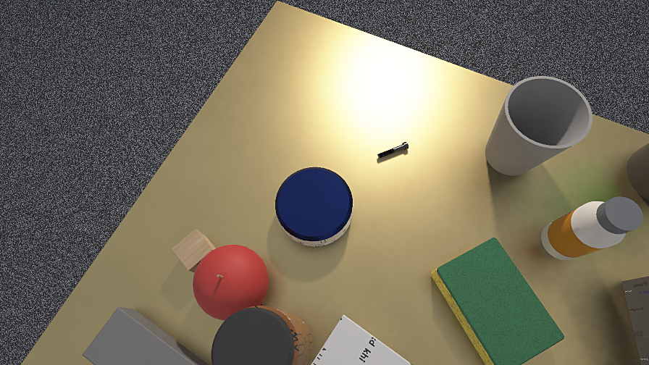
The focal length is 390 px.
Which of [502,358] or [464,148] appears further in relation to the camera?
[464,148]

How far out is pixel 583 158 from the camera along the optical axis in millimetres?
460

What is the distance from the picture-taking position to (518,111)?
0.436 m

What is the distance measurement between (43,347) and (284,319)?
0.307 m

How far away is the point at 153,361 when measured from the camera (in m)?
0.374

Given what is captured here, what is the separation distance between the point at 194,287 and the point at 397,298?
20.7 cm

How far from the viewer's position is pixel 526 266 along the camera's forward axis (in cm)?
41.9

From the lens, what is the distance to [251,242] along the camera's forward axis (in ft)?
1.456

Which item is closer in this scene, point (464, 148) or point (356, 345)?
point (356, 345)

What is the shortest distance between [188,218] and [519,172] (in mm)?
386

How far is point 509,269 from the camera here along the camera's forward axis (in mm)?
384

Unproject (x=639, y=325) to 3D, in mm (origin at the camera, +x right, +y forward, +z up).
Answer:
(308, 381, -140)

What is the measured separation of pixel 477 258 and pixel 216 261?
0.840 feet

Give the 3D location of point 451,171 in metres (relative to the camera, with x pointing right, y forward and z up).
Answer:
(0.151, 0.462, 0.013)

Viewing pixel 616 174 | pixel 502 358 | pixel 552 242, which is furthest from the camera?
pixel 616 174

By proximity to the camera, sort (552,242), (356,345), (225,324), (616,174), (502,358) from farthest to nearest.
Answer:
1. (616,174)
2. (552,242)
3. (502,358)
4. (225,324)
5. (356,345)

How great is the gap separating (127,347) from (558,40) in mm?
1576

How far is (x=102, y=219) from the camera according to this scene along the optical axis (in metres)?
1.229

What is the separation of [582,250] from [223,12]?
1.492 m

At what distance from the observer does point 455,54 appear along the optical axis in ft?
4.544

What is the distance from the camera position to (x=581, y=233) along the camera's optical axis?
35.8 centimetres

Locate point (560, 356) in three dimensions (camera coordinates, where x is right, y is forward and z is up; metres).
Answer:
(0.234, 0.386, -0.172)

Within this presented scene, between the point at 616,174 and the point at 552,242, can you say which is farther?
the point at 616,174
